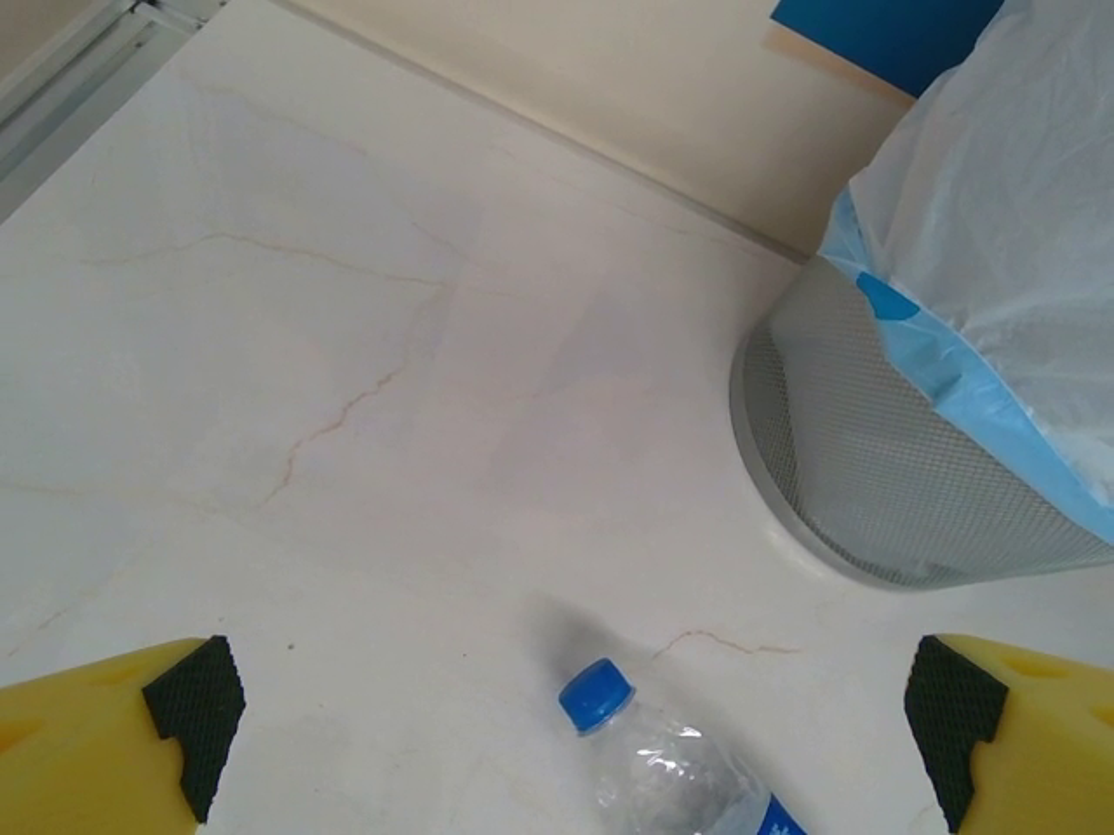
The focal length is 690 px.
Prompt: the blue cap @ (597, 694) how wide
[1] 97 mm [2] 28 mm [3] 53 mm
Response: 2

